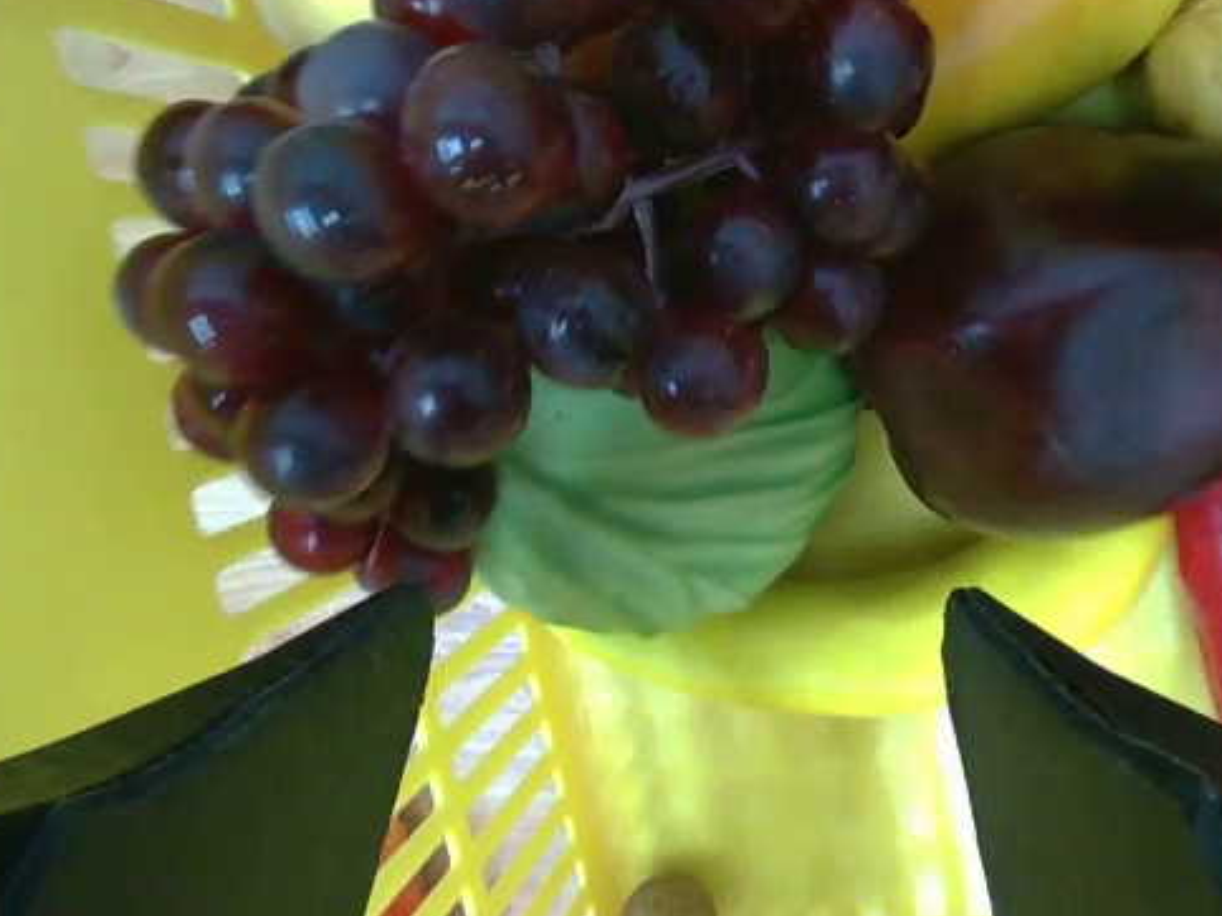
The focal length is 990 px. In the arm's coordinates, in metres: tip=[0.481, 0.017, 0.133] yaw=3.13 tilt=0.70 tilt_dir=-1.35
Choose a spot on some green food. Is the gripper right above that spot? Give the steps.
Green food: at (628, 527)
Where the gripper would land: (729, 553)
Gap right in the image ~ -0.017 m
Gap up in the image ~ 0.006 m
Image right, in the arm's axes = (cos(yaw), sin(yaw)) = (cos(3.13), sin(3.13)) = (-1.000, 0.012)
Image up, in the arm's axes = (-sin(yaw), cos(yaw)) = (-0.012, -1.000)
Move = gap right * image right + gap up * image up = -0.017 * (-1.000, 0.012) + 0.006 * (-0.012, -1.000) = (0.017, -0.006) m
Target = tip + move = (0.481, 0.017) + (0.017, -0.006) = (0.498, 0.011) m
Length of the move = sqrt(0.017**2 + (-0.006)**2) = 0.018 m
Lined up (within 0.02 m)? 0.018 < 0.02, so yes
